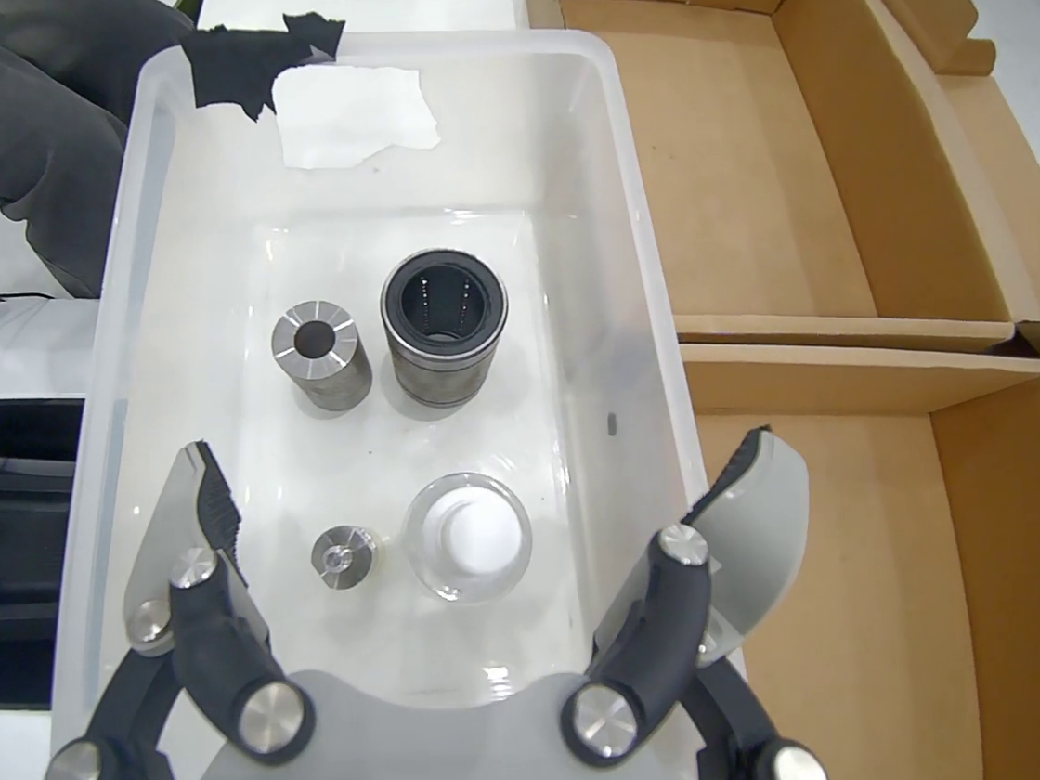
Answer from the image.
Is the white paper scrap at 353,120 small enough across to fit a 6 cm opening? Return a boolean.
true
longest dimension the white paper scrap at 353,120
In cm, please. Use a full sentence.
At its longest, the white paper scrap at 353,120 measures roughly 7.2 cm.
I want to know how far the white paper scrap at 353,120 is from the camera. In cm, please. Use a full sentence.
The white paper scrap at 353,120 is at a depth of 21.0 cm.
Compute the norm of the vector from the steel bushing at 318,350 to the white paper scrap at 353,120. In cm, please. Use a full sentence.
The 3D distance between the steel bushing at 318,350 and the white paper scrap at 353,120 comes to 11.4 cm.
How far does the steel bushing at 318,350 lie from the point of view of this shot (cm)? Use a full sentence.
The estimated depth of the steel bushing at 318,350 from the camera is 20.2 cm.
